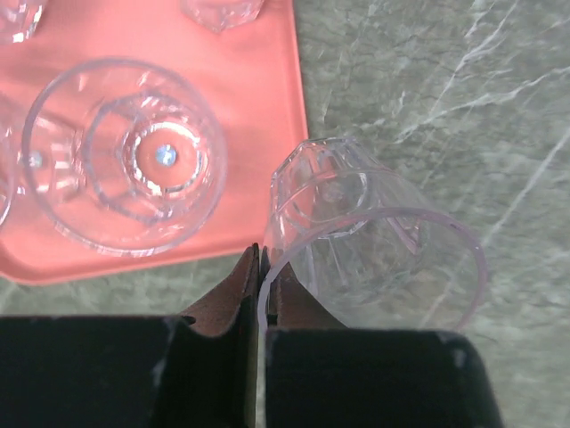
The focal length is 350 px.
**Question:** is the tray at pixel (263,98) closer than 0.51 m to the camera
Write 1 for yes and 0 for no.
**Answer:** 1

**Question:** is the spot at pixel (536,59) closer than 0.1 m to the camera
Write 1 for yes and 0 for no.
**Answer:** 0

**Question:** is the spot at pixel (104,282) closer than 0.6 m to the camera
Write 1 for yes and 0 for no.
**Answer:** 1

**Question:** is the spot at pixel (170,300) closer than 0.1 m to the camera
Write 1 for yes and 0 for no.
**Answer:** 0

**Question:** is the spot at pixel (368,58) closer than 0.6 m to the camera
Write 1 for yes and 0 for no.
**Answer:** 1

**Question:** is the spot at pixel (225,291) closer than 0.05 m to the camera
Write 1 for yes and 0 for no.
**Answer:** 0

